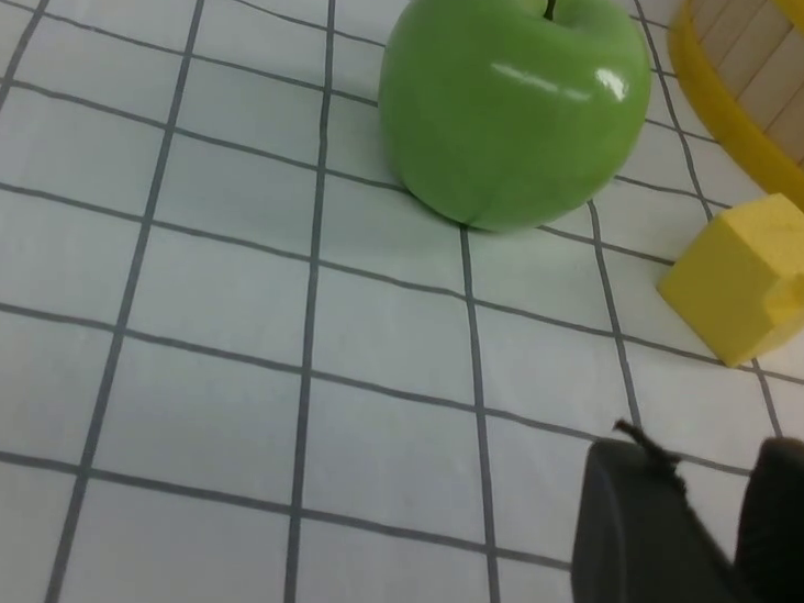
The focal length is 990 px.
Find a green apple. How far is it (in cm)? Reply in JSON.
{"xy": [513, 74], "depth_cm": 26.4}
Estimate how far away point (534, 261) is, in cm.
30.8
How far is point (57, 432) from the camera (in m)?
0.219
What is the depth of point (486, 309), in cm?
28.7
